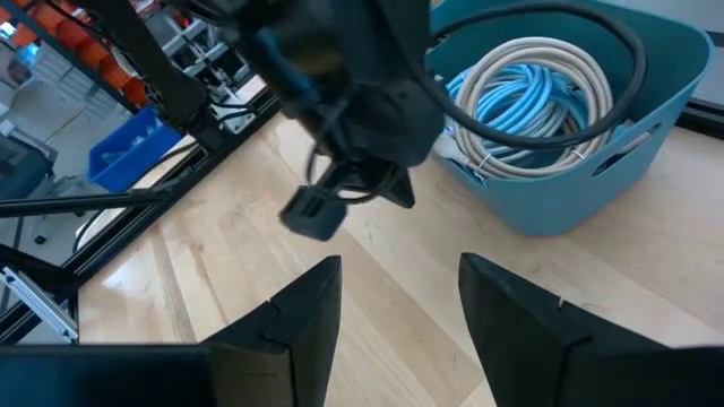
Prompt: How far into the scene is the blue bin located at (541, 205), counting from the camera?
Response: 289mm

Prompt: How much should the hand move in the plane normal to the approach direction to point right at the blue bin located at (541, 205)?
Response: right by 130mm; down by 45mm

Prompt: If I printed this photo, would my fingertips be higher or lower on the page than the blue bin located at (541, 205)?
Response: lower

